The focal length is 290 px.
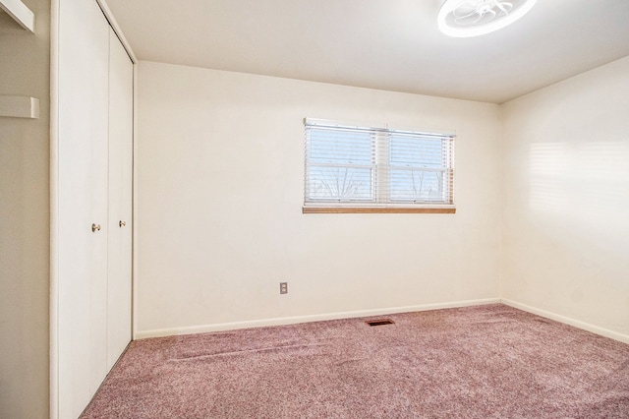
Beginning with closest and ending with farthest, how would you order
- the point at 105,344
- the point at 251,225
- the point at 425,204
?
1. the point at 105,344
2. the point at 251,225
3. the point at 425,204

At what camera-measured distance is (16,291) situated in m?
1.30

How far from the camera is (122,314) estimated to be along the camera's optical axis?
7.37 feet

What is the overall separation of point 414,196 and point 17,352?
10.8ft

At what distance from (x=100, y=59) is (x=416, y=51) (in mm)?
2278

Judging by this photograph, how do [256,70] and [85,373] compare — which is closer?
[85,373]

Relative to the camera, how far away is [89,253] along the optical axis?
1.69m

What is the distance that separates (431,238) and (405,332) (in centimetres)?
116

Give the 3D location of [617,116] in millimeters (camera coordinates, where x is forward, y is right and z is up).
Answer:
(2549, 2646, 811)

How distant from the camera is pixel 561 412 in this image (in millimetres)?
1618

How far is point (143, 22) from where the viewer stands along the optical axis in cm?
203

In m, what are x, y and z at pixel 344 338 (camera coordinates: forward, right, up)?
(2.55, 0.26, -1.13)

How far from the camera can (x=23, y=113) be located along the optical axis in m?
1.28

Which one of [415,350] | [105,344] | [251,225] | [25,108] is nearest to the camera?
[25,108]

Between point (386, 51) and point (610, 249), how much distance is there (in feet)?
8.64

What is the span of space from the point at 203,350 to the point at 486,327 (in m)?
2.59

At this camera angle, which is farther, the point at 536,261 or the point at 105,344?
the point at 536,261

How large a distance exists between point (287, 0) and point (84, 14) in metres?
1.14

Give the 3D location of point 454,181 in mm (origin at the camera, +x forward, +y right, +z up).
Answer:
(3426, 1643, 329)

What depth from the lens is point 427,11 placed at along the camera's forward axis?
1.88m

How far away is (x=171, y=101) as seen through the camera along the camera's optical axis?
2.60m

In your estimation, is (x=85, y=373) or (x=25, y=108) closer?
(x=25, y=108)

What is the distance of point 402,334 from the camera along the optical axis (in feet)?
8.65
